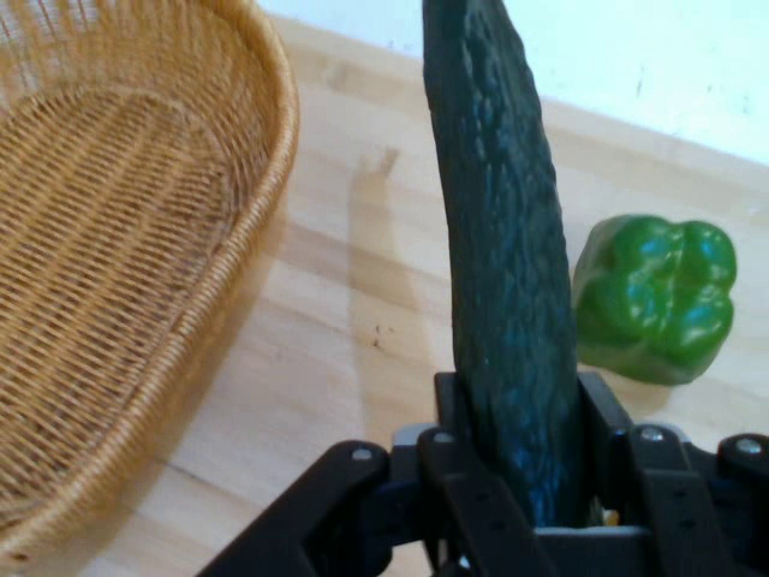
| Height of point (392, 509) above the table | 20.3cm |
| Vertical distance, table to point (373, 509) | 20.5cm |
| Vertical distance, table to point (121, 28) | 3.2cm |
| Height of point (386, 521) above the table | 20.1cm |
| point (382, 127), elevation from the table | 0.0cm |
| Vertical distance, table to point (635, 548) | 22.5cm |
